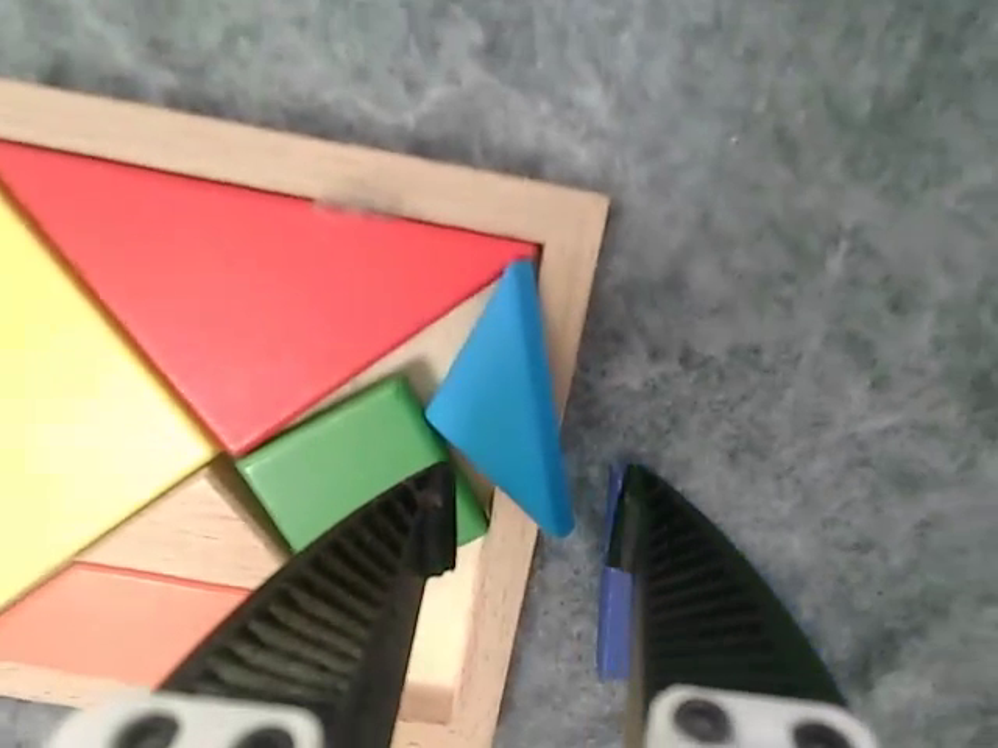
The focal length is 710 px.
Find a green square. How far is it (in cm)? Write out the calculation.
Location: (337, 452)
Endpoints: (264, 508), (422, 409)
Size in pixels = √((422 - 264)² + (508 - 409)²) = 186 px
Real size ≈ 3.6 cm
Distance from the camera = focal length · real size / size in pixels = 710 · 3.6 / 186 = 13.7 cm
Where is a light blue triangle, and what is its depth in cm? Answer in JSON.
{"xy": [506, 399], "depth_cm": 11.9}
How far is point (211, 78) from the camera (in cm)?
12.5
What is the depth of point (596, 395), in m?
0.141
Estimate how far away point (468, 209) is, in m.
0.121
